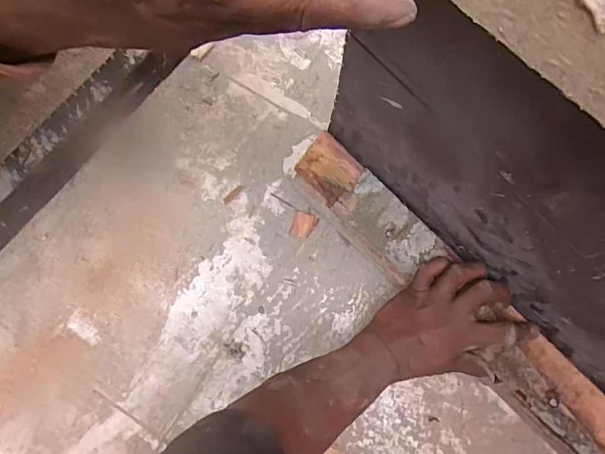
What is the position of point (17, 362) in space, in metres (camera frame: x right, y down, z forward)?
(-0.325, 0.154, 0.502)

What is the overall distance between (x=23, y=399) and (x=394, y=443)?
0.414 m

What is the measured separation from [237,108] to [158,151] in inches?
4.44

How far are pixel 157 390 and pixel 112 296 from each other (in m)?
0.120

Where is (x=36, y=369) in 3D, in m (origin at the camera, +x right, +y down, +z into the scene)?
(-0.301, 0.161, 0.499)

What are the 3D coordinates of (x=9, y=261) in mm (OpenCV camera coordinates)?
(-346, 41, 521)

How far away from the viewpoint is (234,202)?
53.9cm

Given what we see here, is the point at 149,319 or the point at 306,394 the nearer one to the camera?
the point at 306,394

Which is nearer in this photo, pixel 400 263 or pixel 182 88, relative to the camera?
pixel 400 263

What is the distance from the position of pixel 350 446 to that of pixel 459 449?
11.8 cm

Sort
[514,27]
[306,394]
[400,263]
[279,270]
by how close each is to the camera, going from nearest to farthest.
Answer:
[514,27] → [306,394] → [400,263] → [279,270]

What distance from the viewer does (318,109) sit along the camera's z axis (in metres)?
0.568

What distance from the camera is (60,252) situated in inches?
20.72

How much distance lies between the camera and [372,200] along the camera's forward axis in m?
0.472

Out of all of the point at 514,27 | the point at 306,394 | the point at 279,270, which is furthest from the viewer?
the point at 279,270

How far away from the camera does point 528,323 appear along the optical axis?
423mm

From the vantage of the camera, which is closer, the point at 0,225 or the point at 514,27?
the point at 514,27

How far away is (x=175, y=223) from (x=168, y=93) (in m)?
0.168

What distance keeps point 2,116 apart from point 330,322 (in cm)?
48.4

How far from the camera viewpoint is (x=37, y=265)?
52.4 centimetres

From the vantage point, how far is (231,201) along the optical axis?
540 mm

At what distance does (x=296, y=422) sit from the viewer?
0.308 metres

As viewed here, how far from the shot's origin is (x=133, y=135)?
549mm
